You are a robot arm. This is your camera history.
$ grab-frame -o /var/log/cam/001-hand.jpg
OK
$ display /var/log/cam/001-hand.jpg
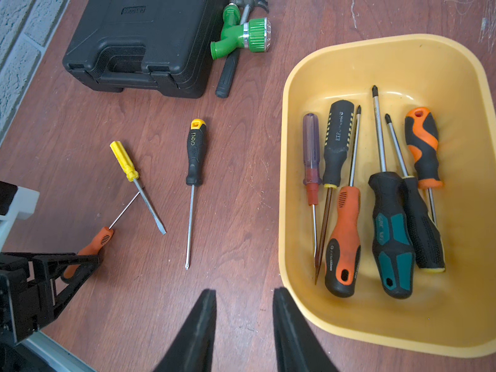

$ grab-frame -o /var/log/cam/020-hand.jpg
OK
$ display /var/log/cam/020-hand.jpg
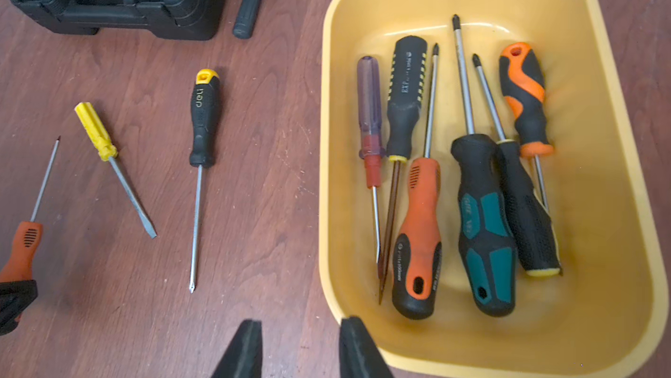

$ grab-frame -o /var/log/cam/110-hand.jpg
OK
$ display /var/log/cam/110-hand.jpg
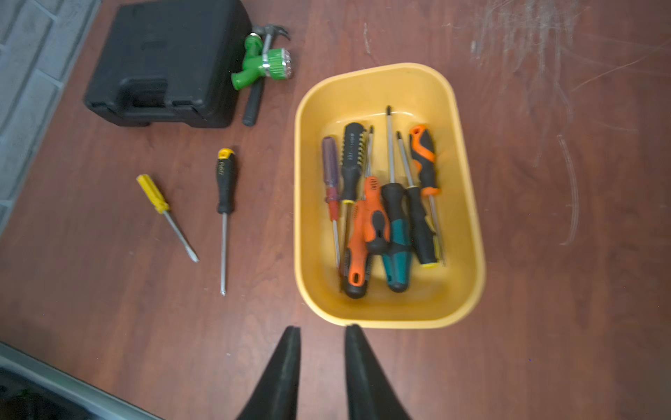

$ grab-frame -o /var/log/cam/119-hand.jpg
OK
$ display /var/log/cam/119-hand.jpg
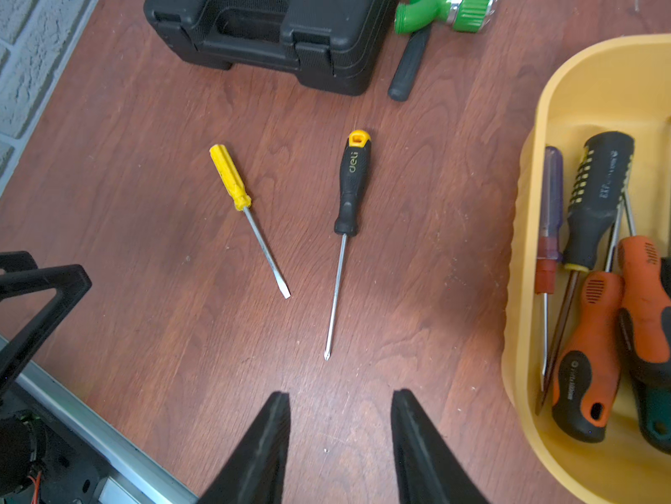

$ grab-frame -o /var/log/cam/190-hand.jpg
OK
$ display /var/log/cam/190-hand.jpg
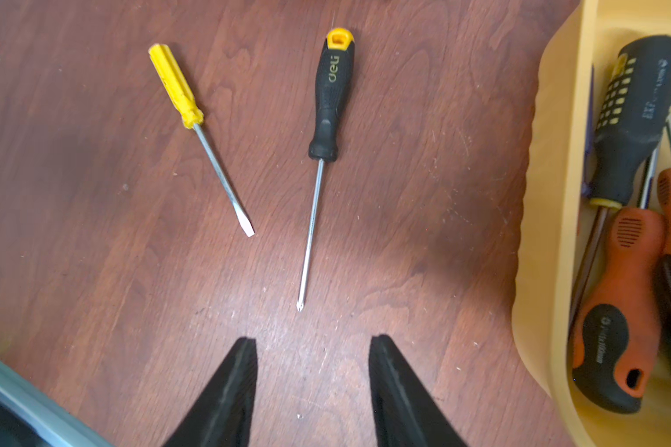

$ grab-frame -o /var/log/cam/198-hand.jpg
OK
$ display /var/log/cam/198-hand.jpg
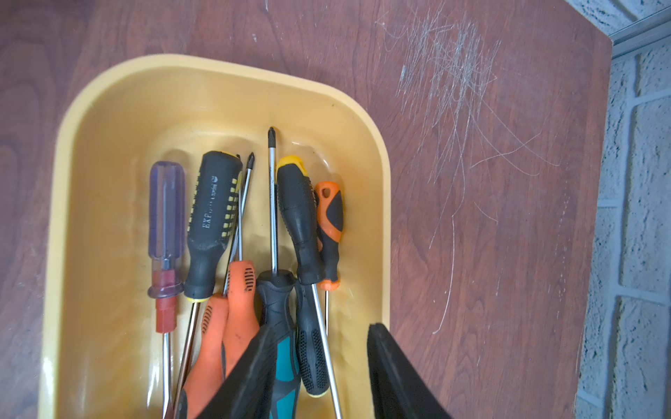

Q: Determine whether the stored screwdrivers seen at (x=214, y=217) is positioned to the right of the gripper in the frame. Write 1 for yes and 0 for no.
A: 0
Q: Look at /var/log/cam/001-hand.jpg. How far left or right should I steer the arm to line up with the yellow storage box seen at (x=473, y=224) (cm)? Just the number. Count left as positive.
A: -18.7
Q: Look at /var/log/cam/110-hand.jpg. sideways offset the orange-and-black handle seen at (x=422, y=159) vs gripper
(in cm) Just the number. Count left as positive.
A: -10.9
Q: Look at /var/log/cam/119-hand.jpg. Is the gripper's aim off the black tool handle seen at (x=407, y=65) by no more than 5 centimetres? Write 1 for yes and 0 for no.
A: 0
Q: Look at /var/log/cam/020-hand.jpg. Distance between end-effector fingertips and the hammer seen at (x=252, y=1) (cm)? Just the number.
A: 30.7
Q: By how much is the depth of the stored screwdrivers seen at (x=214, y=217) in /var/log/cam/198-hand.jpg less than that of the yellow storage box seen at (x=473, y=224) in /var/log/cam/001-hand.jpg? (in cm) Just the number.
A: 2.5
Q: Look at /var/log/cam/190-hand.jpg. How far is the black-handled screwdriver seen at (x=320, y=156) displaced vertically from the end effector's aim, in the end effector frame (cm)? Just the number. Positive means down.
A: -1.3
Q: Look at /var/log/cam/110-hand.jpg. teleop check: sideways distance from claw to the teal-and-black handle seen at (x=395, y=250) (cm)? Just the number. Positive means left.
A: -7.1
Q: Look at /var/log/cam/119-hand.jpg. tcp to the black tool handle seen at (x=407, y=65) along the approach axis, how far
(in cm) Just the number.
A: 24.2
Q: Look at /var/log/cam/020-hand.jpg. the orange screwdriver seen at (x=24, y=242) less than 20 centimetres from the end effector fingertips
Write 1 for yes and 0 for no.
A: 0
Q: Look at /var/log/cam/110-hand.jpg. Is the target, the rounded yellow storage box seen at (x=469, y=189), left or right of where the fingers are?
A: right
